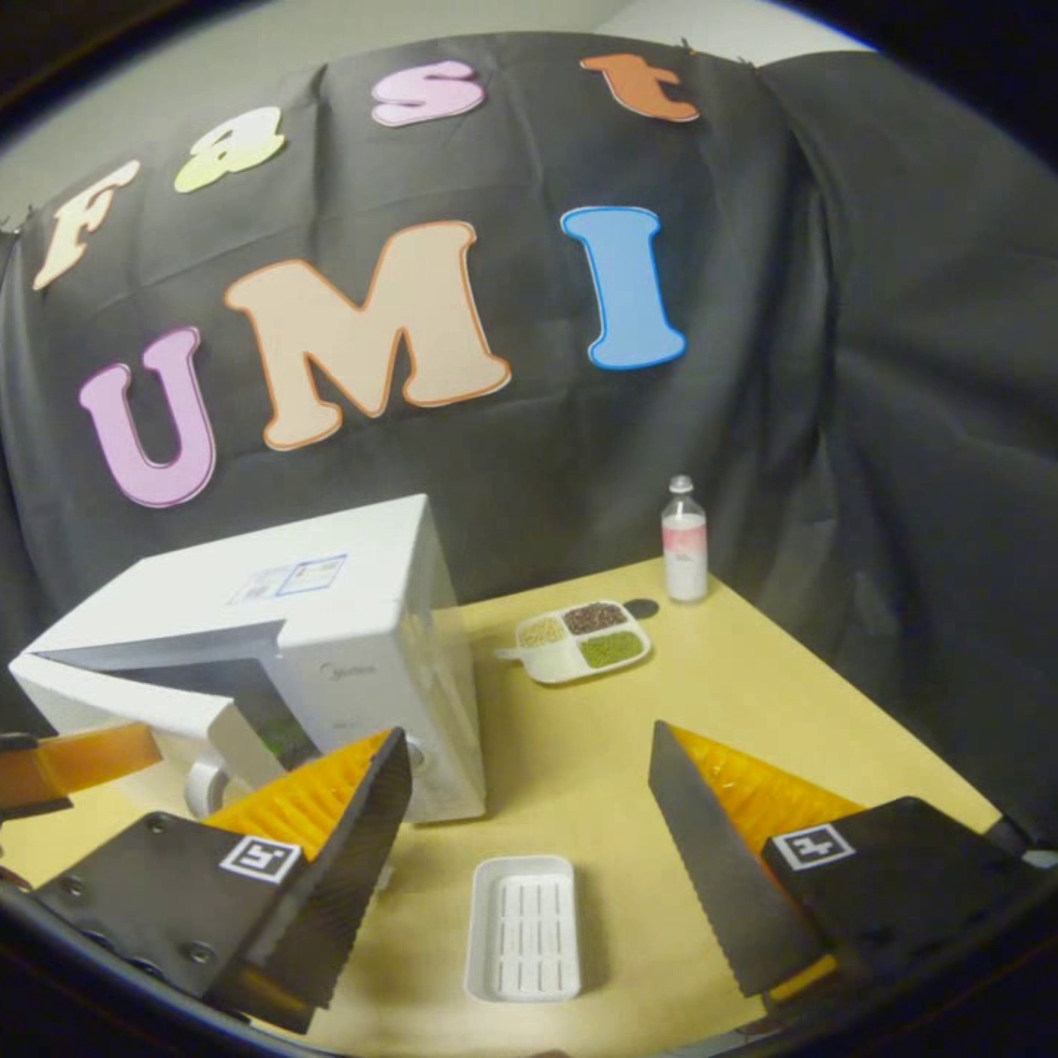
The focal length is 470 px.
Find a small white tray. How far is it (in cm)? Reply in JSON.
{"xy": [556, 663], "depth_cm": 54.8}
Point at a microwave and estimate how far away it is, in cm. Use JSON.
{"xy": [268, 641], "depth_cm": 27.4}
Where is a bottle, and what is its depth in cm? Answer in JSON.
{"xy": [686, 534], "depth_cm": 58.4}
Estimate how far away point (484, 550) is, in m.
0.72
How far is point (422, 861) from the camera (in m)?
0.31
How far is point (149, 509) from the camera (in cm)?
60.3
